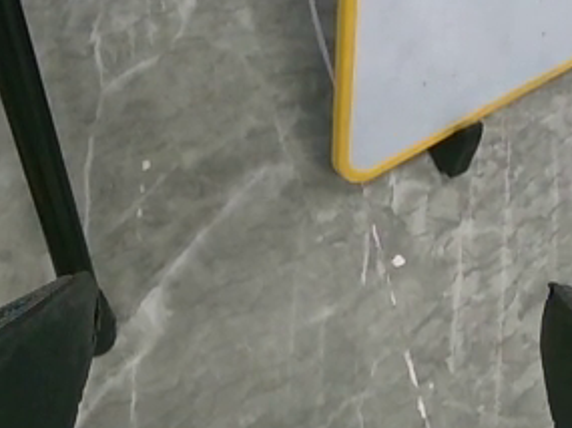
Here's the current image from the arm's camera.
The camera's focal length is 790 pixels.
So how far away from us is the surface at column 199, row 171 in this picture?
approximately 347mm
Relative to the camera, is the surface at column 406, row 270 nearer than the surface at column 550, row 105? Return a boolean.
true
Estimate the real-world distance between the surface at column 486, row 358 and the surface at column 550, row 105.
approximately 152mm
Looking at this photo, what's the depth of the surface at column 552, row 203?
approximately 426mm
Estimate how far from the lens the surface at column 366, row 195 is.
approximately 379mm
